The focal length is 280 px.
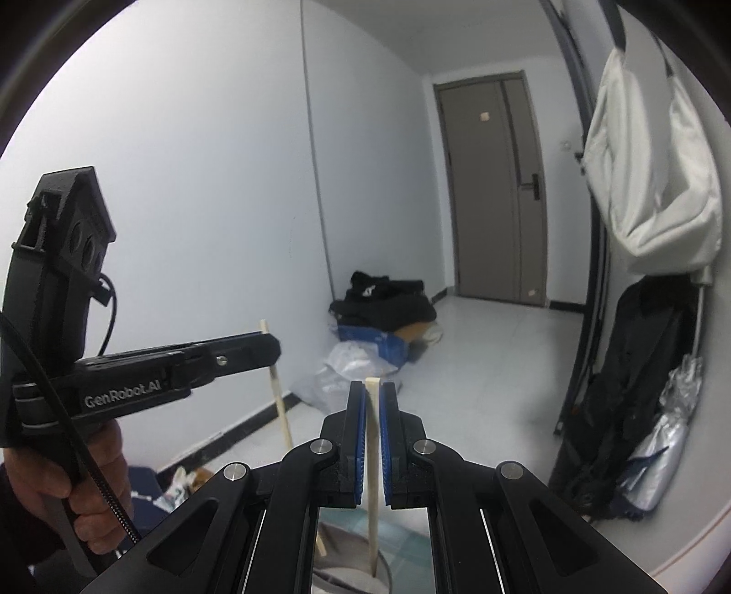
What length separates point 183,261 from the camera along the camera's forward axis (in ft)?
2.71

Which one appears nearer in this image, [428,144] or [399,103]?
[399,103]

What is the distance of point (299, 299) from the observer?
128.0cm

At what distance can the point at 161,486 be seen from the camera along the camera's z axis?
0.68 meters

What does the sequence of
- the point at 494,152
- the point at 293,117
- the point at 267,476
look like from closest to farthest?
1. the point at 267,476
2. the point at 293,117
3. the point at 494,152

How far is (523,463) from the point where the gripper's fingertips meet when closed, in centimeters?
98.7

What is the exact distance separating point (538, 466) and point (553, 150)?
84.65 inches

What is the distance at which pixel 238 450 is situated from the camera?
1.00m

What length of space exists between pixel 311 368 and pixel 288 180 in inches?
35.99

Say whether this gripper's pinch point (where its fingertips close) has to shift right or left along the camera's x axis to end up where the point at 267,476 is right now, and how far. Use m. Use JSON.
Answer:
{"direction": "left", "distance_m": 0.033}

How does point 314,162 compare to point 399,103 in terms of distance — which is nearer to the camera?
point 314,162

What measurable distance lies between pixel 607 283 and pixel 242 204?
1.45 metres

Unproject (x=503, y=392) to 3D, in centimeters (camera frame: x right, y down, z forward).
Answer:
(61.6, 36.1, 120.7)

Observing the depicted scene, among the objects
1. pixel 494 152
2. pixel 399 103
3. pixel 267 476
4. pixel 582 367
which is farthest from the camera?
pixel 494 152

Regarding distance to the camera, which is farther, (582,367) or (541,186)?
(541,186)

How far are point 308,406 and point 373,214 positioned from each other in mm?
1149

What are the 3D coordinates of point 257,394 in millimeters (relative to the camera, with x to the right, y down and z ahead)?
(-514, 346, 1148)

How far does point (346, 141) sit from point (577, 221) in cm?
178.4

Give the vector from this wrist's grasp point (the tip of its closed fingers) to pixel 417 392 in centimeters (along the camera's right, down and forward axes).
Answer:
(21.2, 33.0, 119.5)

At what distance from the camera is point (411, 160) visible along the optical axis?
6.199ft

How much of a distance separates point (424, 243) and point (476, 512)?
2246mm

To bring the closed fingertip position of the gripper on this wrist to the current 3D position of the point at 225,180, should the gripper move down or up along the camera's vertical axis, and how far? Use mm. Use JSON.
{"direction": "up", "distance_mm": 561}

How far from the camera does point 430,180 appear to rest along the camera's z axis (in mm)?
2145

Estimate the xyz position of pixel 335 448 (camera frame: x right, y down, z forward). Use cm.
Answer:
(-1.2, 4.1, 8.1)

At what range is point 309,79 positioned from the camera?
1.05 meters

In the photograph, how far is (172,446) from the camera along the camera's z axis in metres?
0.82

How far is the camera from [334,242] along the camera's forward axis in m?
1.41
